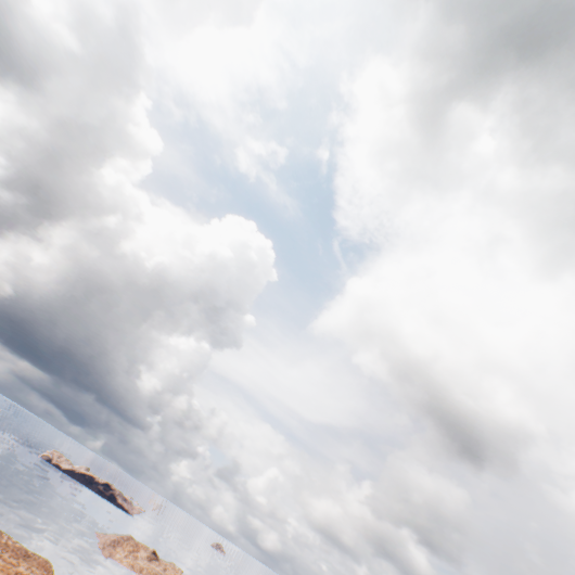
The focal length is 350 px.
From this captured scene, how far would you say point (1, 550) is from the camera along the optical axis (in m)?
38.6

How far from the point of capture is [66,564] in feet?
226

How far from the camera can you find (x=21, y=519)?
76223mm

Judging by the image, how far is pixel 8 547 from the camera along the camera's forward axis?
131 ft

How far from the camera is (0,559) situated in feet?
123

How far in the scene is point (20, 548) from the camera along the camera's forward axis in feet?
135

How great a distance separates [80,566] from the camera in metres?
71.9
